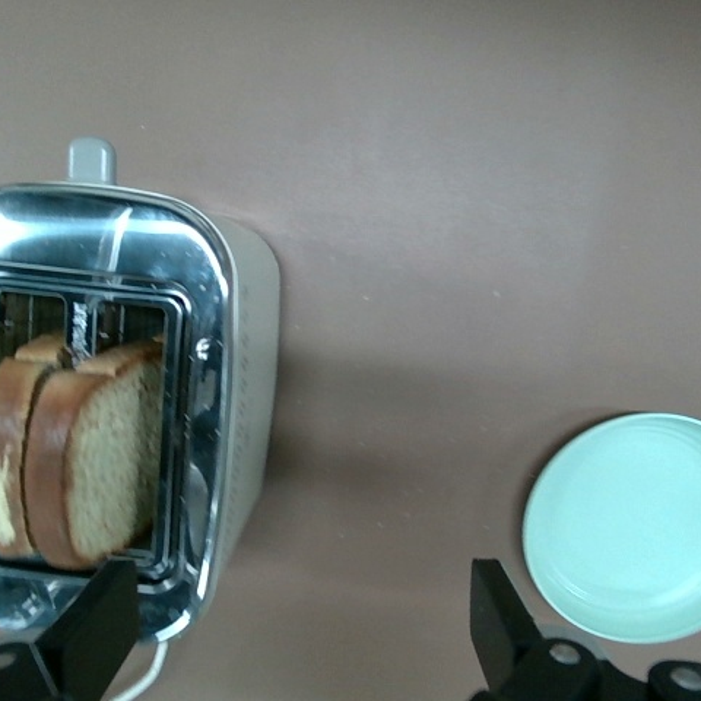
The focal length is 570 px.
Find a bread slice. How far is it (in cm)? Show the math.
Pixel: (95, 431)
Endpoints: (92, 358), (92, 564)
Apparent span = 564 − 358 = 206 px
True span ≈ 10.4 cm
Distance from the camera = focal length × true span ÷ apparent span = 570 × 10.4 ÷ 206 = 28.8 cm
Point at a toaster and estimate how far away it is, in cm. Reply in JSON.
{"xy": [101, 263], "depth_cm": 27.9}
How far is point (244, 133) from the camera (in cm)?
44.6
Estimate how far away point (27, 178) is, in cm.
45.7
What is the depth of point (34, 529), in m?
0.265
